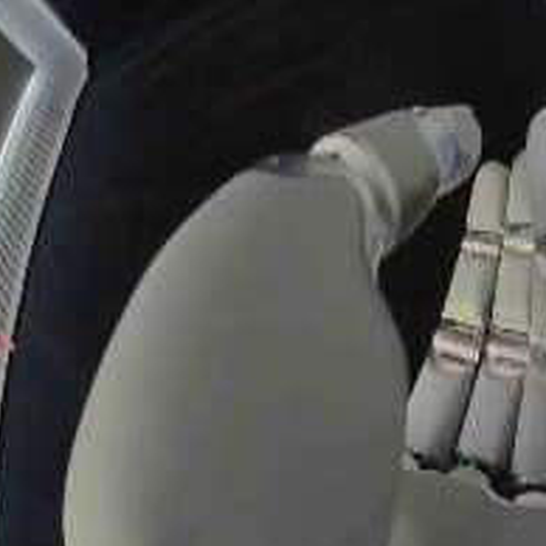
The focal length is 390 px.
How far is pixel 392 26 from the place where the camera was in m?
0.81

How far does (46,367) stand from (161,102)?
32.99 inches

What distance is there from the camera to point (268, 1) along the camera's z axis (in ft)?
3.49

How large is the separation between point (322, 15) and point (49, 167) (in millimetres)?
1252

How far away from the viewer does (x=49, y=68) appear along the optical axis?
1520mm

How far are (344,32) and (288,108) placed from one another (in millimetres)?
215

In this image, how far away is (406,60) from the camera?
0.76 metres

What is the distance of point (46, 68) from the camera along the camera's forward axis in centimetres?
151.2

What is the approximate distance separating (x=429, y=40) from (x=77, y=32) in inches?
65.44

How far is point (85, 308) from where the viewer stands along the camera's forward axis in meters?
1.19

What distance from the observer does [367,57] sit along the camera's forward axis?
82.1 centimetres

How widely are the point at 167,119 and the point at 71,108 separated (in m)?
0.76

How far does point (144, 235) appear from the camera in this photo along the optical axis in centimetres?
109.3

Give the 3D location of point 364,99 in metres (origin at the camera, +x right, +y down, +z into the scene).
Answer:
(0.193, -0.308, 0.788)

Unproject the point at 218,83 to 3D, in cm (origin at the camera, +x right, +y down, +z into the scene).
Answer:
(-17.6, -44.3, 108.3)

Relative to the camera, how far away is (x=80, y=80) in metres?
1.65

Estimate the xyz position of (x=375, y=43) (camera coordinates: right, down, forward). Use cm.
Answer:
(22.9, -44.1, 81.9)
